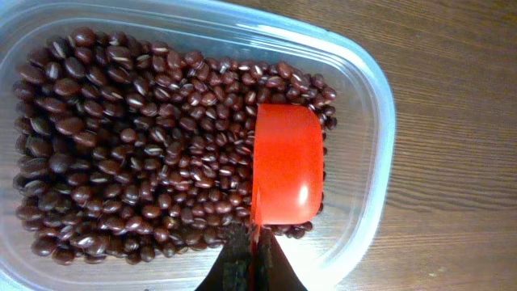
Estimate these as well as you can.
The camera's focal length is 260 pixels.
How much is the width of the orange scoop in centimetres? Format: JSON
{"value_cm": 2.9}
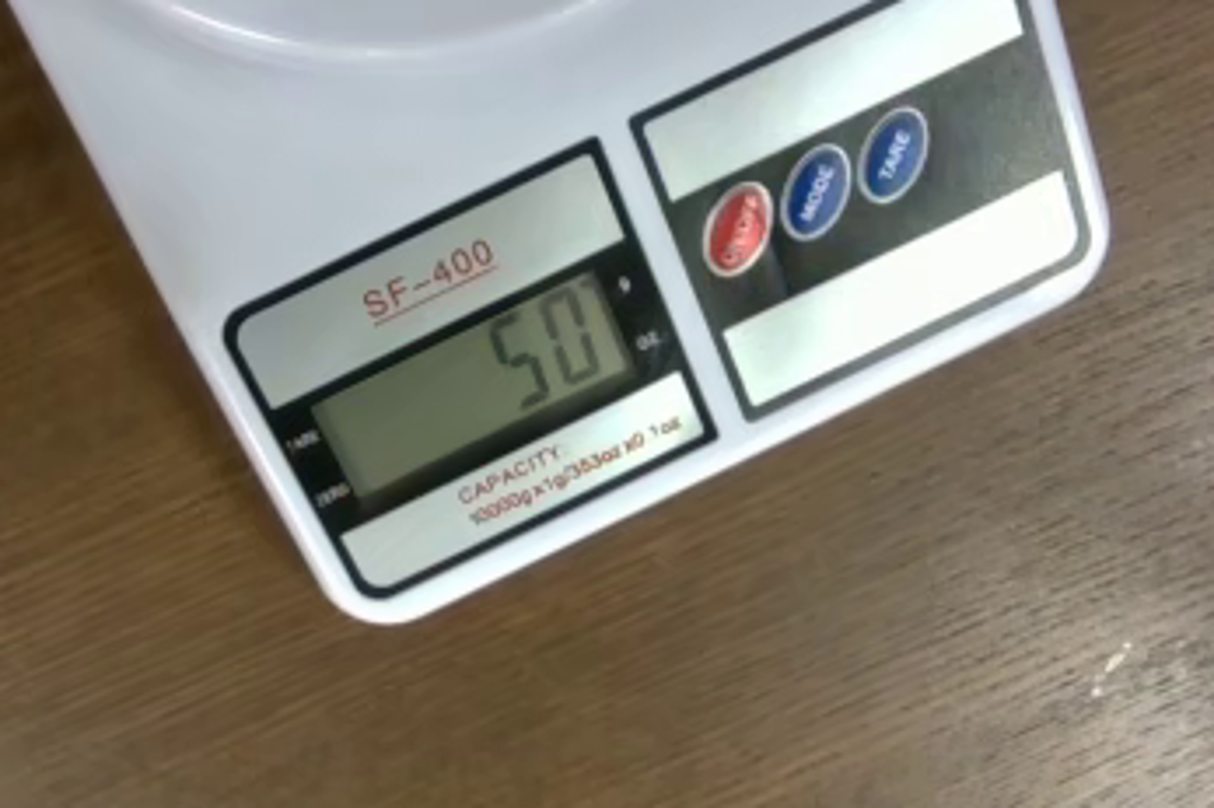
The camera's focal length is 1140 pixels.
How much is the width of the grey display in centimetres? Format: JSON
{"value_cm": 1.7}
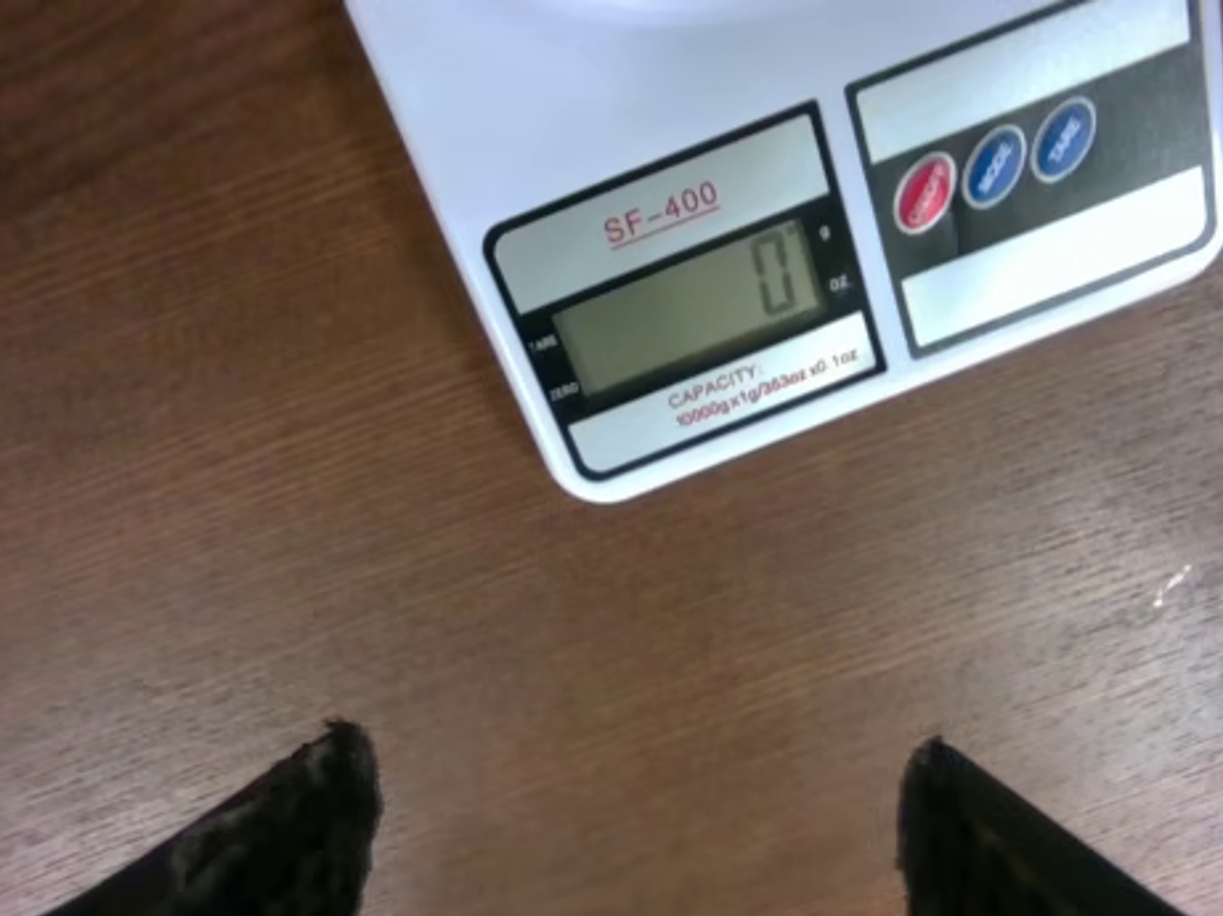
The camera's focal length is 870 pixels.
How much is the width of the small display in centimetres? Format: JSON
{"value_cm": 1.8}
